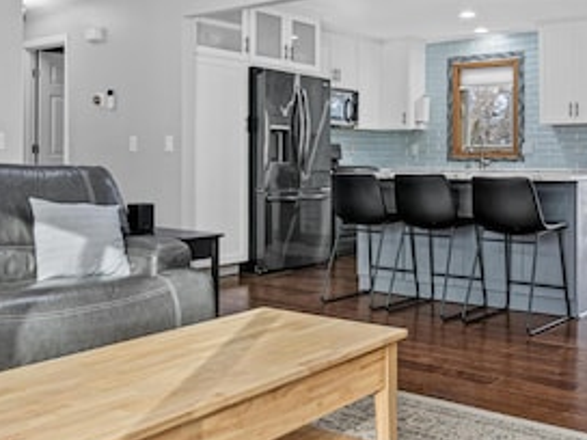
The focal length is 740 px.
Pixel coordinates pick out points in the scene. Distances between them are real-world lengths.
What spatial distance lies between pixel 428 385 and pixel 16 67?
3.88 metres

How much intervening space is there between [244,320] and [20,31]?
3.87 metres

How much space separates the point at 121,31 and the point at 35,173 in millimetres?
2986

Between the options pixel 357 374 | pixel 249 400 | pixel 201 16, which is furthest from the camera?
pixel 201 16

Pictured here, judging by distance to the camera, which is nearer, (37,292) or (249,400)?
(249,400)

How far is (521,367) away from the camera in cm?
337

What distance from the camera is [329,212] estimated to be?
6.73 m

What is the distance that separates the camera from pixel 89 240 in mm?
3345

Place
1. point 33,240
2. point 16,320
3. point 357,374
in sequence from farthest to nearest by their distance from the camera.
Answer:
point 33,240 → point 16,320 → point 357,374

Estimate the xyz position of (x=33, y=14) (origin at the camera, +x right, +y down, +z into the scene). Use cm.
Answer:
(-244, -197, 719)

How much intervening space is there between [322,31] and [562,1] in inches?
92.9

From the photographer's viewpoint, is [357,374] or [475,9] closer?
[357,374]

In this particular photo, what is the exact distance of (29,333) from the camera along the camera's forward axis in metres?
2.78

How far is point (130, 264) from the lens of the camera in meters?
3.41

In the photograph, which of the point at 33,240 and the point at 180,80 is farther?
the point at 180,80

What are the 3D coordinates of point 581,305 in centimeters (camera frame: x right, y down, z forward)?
(177, 52, 441)

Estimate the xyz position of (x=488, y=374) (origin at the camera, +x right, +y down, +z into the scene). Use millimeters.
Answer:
(875, 683, 3273)

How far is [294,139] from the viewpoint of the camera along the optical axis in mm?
6429

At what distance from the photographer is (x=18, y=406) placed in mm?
1702

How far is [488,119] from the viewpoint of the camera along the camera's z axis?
7721 mm

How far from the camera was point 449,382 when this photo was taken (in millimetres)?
3160

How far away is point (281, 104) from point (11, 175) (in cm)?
315

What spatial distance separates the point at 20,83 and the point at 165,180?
125 cm
